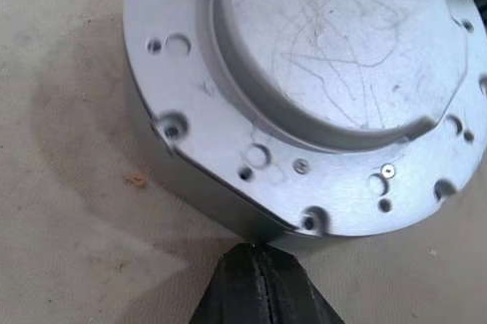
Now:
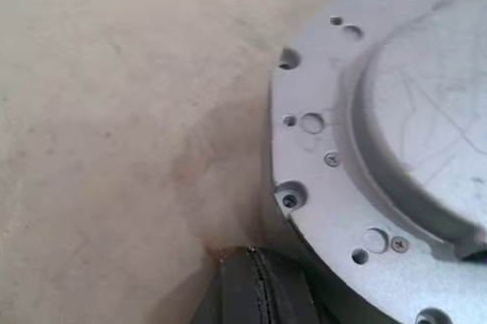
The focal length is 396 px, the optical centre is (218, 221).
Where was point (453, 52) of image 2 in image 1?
out of view
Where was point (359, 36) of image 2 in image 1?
out of view
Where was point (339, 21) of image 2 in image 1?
out of view
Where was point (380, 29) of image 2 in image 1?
out of view
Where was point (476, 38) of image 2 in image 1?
out of view
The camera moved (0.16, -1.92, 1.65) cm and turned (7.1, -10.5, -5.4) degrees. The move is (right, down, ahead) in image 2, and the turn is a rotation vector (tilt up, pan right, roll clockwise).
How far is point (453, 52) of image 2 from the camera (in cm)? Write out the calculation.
Same point in image 1: out of view, so can't triangulate
Depth by eye ≈ 7.9 cm
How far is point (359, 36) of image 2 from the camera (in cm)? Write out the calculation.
Same point in image 1: out of view, so can't triangulate
Depth by eye ≈ 8.9 cm
